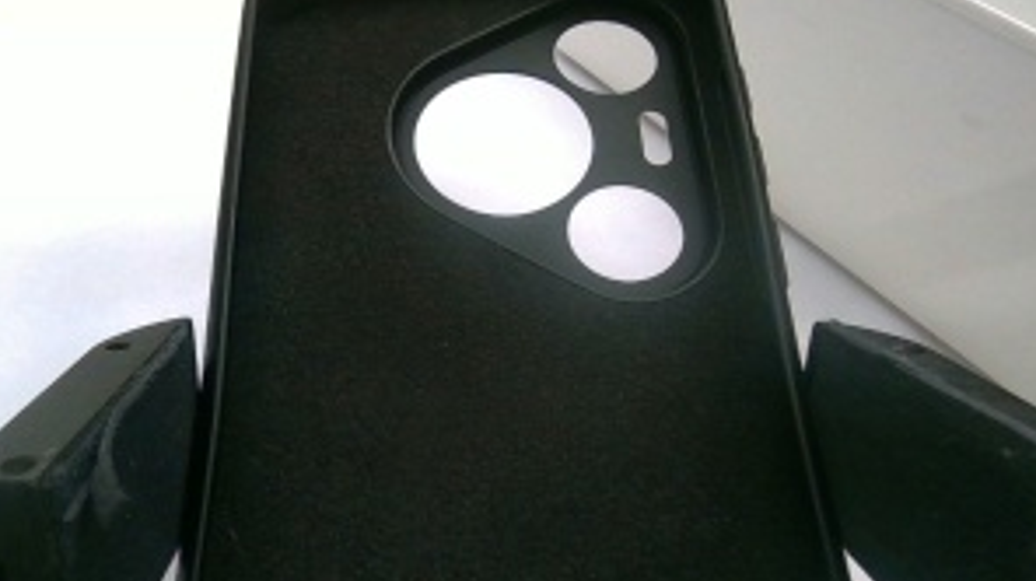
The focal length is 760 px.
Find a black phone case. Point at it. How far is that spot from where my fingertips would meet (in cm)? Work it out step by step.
Where the fingertips would meet: at (488, 367), depth ≈ 11.2 cm
Black phone case: at (516, 575), depth ≈ 8.4 cm
Forward = object depth − fingertip depth = 8.4 − 11.2 = -2.8 cm
Right of the fingertips ≈ 0.1 cm
Down from the fingertips ≈ 2.3 cm
Straight-line distance = √(forward² + right² + down²) = √((-2.8)² + 0.1² + 2.3²) = 3.6 cm
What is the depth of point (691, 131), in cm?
10.3
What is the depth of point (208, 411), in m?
0.09
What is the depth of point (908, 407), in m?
0.07
